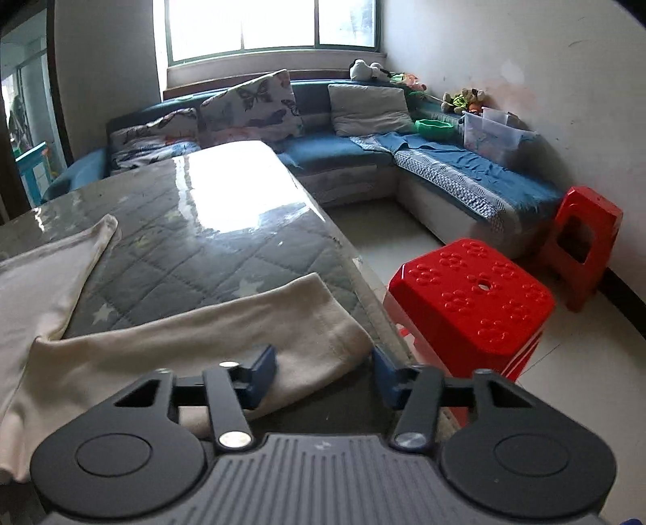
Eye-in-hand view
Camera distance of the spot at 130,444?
About 0.049 meters
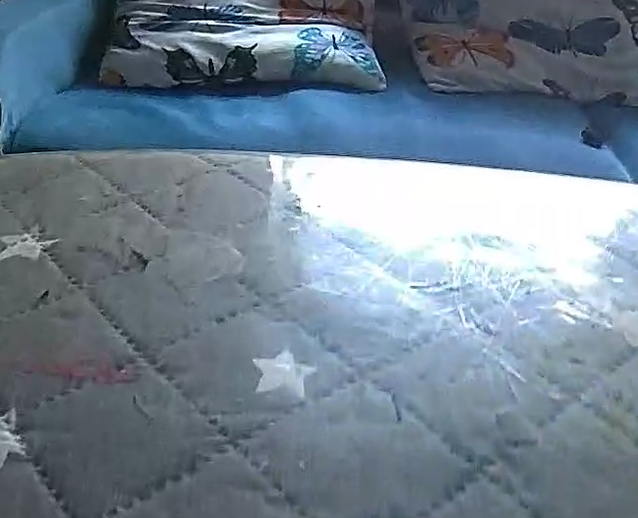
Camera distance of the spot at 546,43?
About 1.611 meters
